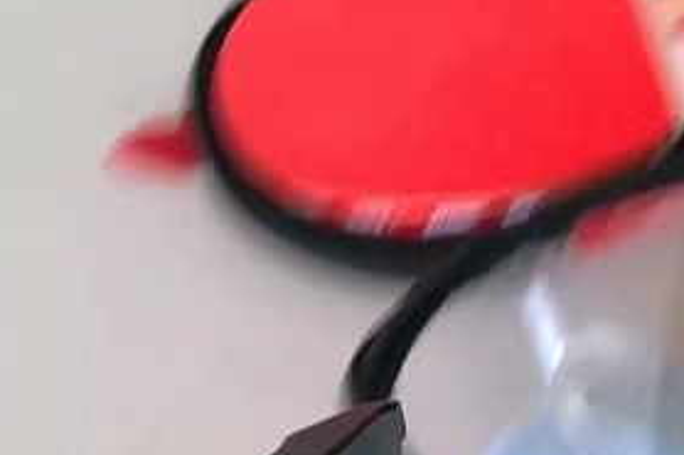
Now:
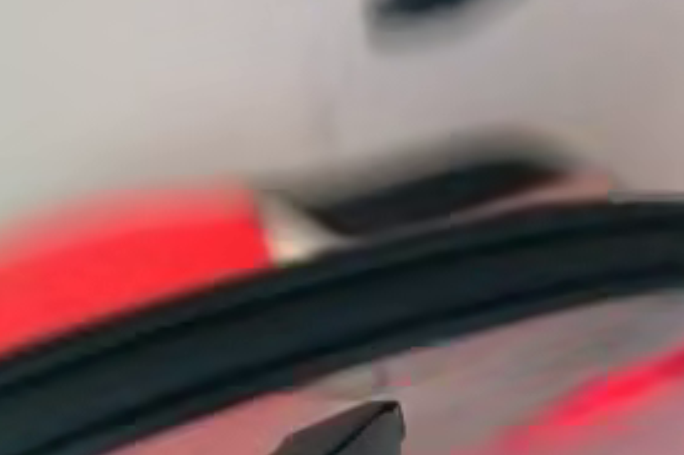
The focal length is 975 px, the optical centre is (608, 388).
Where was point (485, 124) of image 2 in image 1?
out of view
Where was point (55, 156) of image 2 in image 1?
out of view
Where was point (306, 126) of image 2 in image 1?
out of view
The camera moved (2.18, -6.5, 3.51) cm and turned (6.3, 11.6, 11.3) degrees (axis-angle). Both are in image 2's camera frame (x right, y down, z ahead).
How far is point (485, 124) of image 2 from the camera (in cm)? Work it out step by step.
Match in image 1: out of view, so can't triangulate
Depth by eye ≈ 41.7 cm
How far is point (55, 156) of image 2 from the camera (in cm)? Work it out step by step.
Match in image 1: out of view, so can't triangulate
Depth by eye ≈ 38.5 cm
